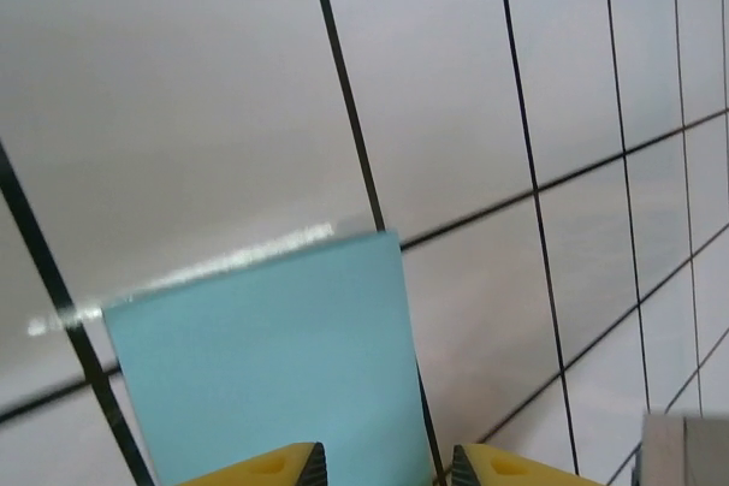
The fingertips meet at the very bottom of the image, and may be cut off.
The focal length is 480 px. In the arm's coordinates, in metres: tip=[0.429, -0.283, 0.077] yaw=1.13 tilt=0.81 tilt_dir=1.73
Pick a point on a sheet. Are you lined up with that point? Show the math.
Sheet: pixel (266, 362)
Spot straight below the gripper: (245, 397)
Offset right in the image ≈ 0.007 m
Offset up in the image ≈ 0.010 m
Image right, in the arm's axes = (cos(yaw), sin(yaw)) = (cos(1.13), sin(1.13)) = (0.427, 0.904)
Image up, in the arm's axes = (-sin(yaw), cos(yaw)) = (-0.904, 0.427)
Move = offset right * image right + offset up * image up = 0.007 * (0.427, 0.904) + 0.010 * (-0.904, 0.427) = (-0.006, 0.011) m
New position = tip + move = (0.429, -0.283) + (-0.006, 0.011) = (0.423, -0.272) m
Length of the move = sqrt((-0.006)^2 + 0.011^2) = 0.013 m
Lined up (within 0.02 m)? 0.013 < 0.02, so yes
